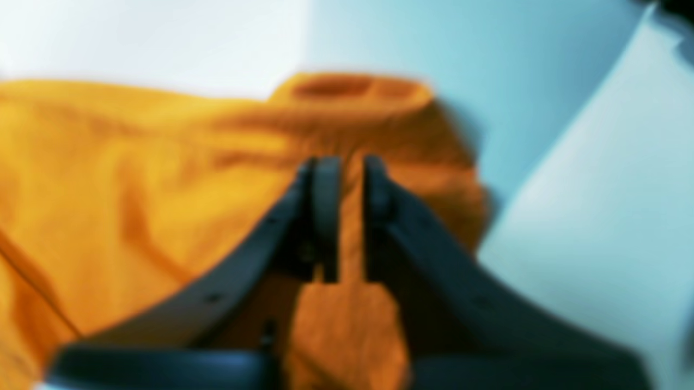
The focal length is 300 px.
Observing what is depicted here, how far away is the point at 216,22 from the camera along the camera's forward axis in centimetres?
18.8

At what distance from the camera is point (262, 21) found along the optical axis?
18.4 cm

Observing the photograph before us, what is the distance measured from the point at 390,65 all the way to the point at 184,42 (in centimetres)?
13.0

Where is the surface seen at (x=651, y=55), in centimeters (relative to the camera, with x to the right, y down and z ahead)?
(16.2, -7.4, 15.4)

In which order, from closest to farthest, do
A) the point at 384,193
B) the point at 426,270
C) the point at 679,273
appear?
the point at 426,270, the point at 384,193, the point at 679,273

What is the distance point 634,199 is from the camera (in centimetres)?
14.8

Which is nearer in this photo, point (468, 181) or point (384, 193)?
point (384, 193)

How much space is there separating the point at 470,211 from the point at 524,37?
10.3cm

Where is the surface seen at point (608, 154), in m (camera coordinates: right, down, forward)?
(0.135, -0.021, 0.152)

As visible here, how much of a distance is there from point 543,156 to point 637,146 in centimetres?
4.7

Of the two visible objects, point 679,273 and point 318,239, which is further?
point 679,273

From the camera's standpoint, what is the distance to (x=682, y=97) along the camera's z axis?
0.493 feet

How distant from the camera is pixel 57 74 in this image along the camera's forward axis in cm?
19.5

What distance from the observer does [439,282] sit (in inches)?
2.40

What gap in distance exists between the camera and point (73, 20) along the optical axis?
7.88 inches

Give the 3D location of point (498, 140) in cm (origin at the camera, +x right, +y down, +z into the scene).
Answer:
(8.1, -2.9, 15.9)

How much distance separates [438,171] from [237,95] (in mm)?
125

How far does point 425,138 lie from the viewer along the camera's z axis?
14.8cm

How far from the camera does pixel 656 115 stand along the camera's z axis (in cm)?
15.1

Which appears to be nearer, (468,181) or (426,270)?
(426,270)

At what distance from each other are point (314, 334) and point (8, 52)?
28.2cm

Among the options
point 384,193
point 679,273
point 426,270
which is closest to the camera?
point 426,270

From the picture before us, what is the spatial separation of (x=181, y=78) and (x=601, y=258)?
10.02 inches
